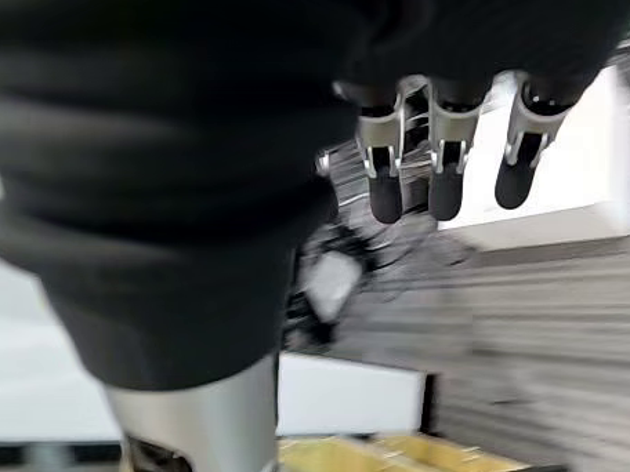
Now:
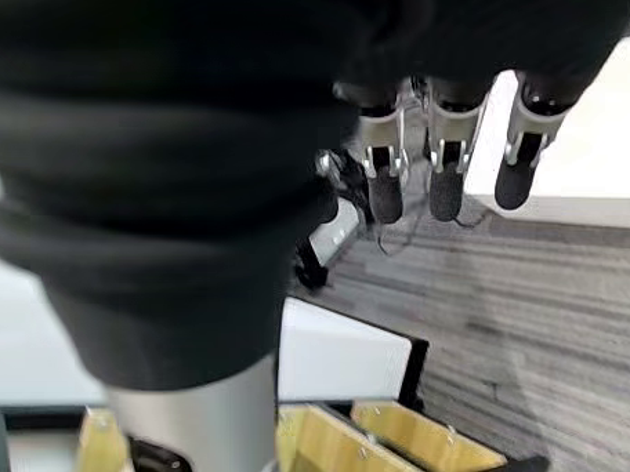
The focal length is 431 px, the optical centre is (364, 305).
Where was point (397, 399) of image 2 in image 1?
[417, 431]
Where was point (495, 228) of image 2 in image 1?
[479, 261]
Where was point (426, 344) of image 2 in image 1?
[437, 376]
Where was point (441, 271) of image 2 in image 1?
[439, 309]
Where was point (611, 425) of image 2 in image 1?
[619, 420]
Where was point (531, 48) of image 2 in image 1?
on the gripper
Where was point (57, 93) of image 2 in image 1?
on the gripper
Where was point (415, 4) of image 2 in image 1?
on the gripper
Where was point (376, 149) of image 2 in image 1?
on the gripper
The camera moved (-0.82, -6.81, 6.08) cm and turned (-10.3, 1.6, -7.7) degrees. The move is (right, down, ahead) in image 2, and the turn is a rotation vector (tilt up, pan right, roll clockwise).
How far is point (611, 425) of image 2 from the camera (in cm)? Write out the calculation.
In image 1: (619, 420)
Lens distortion: small
With the camera's turn undone = (619, 420) rotated by (10.3, -1.6, 7.7) degrees = (582, 369)
Disparity in y = 369 − 425 = -56 px
Pixels from centre = 369 − 305 = 64 px
Depth = (focal length × move down − pixels from centre × move ahead) ÷ disparity = (431 × (-6.81) − 64 × 6.08) ÷ (-56) = (-2935.11 − 389.12) ÷ (-56) = -3324.23 ÷ (-56) = 59.4 cm
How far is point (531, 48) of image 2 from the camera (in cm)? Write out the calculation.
In image 1: it moves with the camera, so can't triangulate
Depth ≈ 6.8 cm
